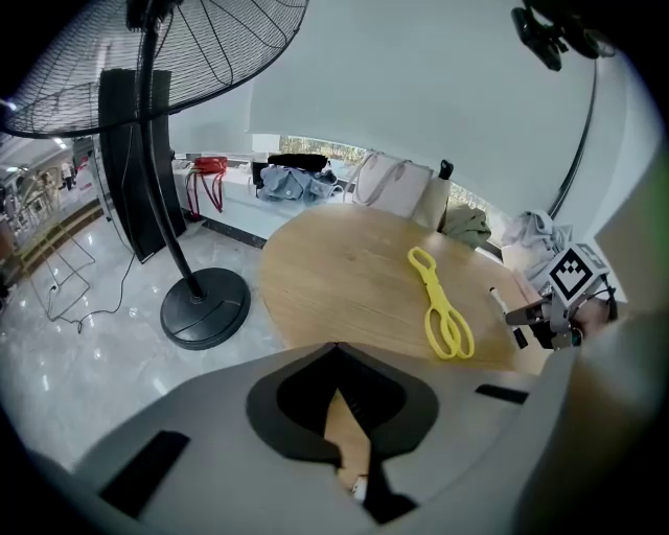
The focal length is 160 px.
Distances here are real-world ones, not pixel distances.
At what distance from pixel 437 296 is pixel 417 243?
0.189 metres

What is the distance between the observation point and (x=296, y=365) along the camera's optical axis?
0.075 meters

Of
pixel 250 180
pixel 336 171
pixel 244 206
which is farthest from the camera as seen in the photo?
pixel 336 171

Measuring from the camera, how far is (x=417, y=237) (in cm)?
39.7

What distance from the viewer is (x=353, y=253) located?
275 mm

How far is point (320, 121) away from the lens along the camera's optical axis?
0.552m

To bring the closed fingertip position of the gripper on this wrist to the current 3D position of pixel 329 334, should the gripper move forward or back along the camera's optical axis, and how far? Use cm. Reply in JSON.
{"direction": "forward", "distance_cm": 4.9}

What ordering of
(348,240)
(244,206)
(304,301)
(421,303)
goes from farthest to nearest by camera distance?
(244,206) → (348,240) → (421,303) → (304,301)

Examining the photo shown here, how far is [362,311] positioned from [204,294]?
67.7cm

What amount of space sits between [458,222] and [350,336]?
1.867ft

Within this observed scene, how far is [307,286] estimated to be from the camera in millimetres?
201

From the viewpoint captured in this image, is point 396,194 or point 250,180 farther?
point 250,180

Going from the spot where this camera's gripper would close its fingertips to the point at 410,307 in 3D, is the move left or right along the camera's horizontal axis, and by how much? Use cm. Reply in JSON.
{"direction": "right", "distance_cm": 10.0}

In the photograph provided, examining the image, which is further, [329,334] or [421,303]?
[421,303]

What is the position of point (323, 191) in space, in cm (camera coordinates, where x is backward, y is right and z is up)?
(-57.7, -4.1, 29.7)

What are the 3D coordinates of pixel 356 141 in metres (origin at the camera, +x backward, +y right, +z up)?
(-0.579, 0.100, 0.555)

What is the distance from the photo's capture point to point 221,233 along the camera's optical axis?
93.1cm

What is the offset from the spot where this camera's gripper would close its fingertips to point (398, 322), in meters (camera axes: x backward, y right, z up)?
(-0.076, 0.074, -0.016)

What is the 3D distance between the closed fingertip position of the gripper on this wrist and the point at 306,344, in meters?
0.055

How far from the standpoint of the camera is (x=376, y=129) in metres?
0.527

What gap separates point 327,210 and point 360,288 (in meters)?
0.261

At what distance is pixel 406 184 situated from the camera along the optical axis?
1.523ft

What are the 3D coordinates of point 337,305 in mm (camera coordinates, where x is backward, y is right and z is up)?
(-188, 4, -46)

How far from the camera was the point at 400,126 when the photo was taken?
1.630 ft

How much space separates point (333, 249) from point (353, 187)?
511mm

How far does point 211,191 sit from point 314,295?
97.7cm

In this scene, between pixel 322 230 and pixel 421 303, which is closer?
pixel 421 303
